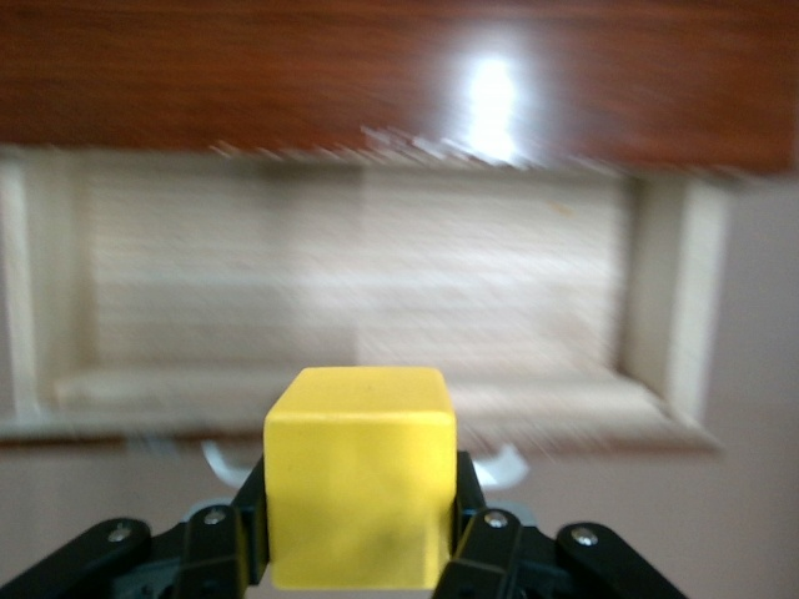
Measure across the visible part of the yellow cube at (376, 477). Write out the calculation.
Real size ≈ 5.1 cm
Opposite edges: (266, 477), (455, 477)
Apparent size = 455 - 266 = 189 px
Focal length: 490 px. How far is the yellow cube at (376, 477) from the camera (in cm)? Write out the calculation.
Distance from the camera = focal length * real size / apparent size = 490 * 5.1 / 189 = 13.2 cm
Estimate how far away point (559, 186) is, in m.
0.275
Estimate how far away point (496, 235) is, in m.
0.275
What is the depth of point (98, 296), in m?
0.258
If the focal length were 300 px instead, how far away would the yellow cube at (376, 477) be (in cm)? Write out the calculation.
Distance from the camera = focal length * real size / apparent size = 300 * 5.1 / 189 = 8.1 cm
